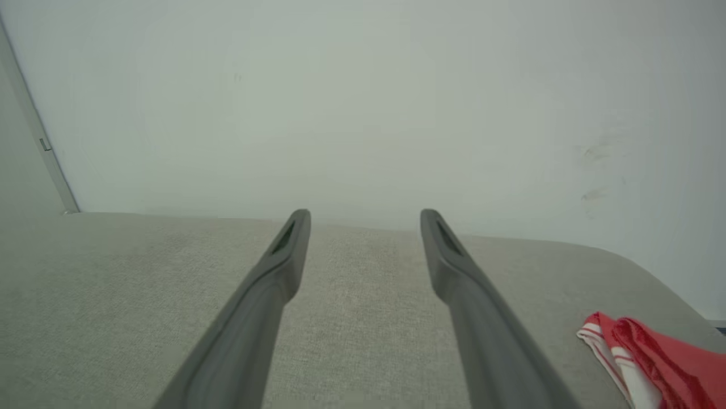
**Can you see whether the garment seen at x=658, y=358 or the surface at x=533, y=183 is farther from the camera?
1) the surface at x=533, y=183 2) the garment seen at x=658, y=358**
1

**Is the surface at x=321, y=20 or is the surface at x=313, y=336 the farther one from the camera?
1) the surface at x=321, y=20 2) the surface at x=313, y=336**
1

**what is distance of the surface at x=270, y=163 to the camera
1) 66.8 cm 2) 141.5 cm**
1

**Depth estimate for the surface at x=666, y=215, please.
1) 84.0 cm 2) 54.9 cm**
2

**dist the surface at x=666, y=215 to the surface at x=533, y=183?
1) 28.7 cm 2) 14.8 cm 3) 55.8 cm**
1

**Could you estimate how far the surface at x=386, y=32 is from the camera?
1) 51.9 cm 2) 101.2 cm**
1

